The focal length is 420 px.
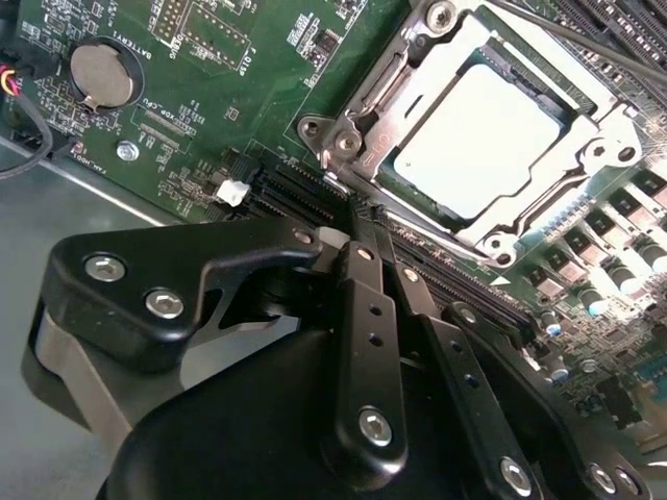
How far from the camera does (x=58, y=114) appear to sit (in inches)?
5.77

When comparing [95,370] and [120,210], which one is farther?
[120,210]

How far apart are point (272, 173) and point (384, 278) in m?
0.06

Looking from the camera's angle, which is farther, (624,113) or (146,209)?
(146,209)

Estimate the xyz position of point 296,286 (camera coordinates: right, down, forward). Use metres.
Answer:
(-0.009, 0.010, 0.110)

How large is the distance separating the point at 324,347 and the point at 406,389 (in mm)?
19

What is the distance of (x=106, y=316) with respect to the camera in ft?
0.21

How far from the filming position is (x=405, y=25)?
4.69 inches

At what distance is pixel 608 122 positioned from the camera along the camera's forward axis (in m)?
0.13

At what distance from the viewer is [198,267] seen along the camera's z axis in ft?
0.27

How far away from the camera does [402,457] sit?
0.06 meters

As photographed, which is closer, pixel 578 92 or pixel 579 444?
pixel 579 444

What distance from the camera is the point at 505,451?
6.9cm

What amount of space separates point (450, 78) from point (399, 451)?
10.7 cm

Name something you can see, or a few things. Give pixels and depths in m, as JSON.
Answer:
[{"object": "coin battery", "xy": [100, 74], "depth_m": 0.132}, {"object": "thin metal lever rod", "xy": [586, 42], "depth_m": 0.122}, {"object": "cpu cover", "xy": [482, 141], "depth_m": 0.134}]

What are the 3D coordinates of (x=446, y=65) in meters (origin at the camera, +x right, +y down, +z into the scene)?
(0.034, -0.055, 0.123)

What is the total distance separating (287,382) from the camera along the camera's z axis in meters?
0.07

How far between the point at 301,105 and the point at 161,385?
0.10 meters
